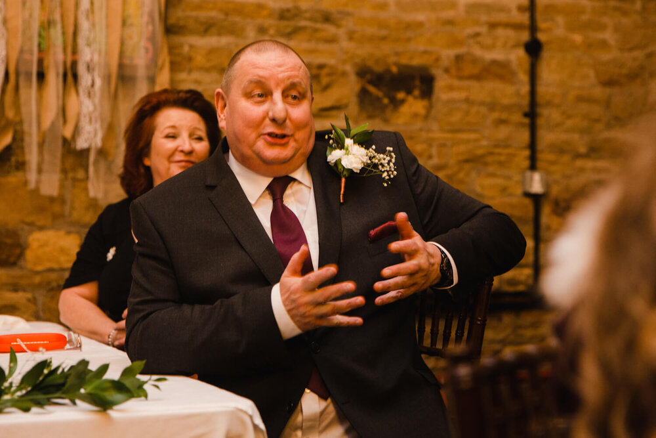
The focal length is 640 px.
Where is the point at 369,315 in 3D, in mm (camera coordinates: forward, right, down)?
(1908, 122, 287)

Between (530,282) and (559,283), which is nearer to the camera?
(559,283)

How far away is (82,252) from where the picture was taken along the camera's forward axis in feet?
9.23

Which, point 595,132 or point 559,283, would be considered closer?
point 559,283

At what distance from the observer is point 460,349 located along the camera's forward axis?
32.3 inches

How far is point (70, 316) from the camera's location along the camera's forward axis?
2668mm

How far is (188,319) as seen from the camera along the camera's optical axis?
5.62 ft

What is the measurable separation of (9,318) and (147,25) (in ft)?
5.75

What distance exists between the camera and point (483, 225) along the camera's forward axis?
2.06 metres

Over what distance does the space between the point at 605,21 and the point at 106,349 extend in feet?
12.0

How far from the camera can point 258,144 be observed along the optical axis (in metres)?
2.02

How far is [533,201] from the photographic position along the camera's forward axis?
13.1 ft

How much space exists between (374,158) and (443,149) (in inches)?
72.2

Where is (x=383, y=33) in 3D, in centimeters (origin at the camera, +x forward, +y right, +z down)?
(377, 33, -109)

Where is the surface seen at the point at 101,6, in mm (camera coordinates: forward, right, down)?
(3262, -1154, -1083)

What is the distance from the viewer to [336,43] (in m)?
3.70

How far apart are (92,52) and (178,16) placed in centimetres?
52

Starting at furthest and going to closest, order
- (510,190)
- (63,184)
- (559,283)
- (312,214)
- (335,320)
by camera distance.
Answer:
(510,190)
(63,184)
(312,214)
(335,320)
(559,283)

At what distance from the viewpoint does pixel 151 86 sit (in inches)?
134

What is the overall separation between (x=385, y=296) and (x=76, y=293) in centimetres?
152

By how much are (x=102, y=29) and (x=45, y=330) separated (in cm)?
173

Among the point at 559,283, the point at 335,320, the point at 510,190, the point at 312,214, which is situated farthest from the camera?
the point at 510,190
